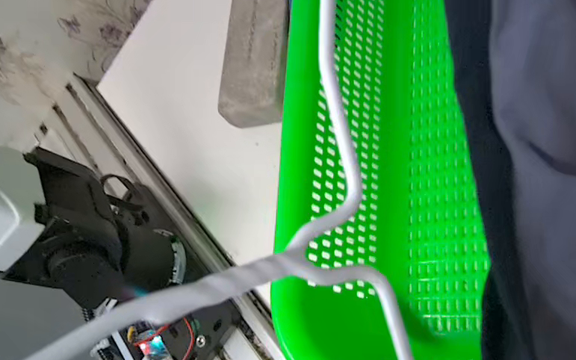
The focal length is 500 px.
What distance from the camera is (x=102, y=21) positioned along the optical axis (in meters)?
0.676

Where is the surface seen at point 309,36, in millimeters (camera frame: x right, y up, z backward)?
(17, 84, -339)

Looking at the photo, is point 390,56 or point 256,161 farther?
point 256,161

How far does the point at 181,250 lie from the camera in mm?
464

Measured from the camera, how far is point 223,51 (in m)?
0.537

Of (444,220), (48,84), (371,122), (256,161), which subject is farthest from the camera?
(48,84)

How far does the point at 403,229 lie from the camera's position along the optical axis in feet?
1.172

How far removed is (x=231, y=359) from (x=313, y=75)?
0.738ft

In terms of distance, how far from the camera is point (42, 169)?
37.4 centimetres

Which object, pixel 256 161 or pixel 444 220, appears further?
pixel 256 161

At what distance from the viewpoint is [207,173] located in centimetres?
49.8

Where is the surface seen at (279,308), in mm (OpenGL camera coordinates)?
(-3, -69, -285)

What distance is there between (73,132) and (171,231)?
235 millimetres

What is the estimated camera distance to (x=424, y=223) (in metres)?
0.352

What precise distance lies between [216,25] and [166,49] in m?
0.072

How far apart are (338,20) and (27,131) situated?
48.7 centimetres

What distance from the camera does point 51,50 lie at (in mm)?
661

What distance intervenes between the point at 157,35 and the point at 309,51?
1.057 feet

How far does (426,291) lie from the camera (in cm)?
33.5

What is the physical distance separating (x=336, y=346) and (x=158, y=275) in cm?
20.9

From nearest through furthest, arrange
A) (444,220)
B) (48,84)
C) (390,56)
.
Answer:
1. (444,220)
2. (390,56)
3. (48,84)

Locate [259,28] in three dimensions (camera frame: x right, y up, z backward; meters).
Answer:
(-0.021, 0.120, -0.465)

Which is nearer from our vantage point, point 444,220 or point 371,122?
point 444,220
